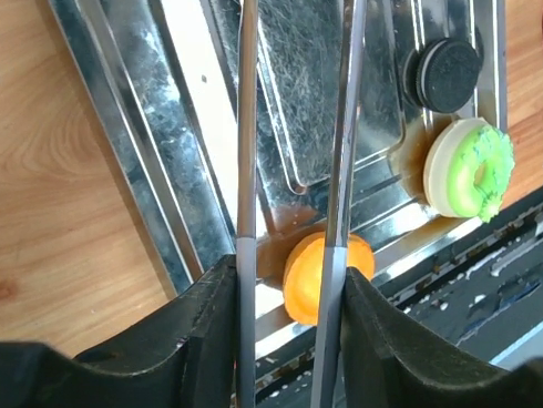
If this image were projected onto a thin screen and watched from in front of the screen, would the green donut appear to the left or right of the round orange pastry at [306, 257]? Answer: Right
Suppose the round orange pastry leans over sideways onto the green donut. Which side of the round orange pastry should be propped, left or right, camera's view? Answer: Right
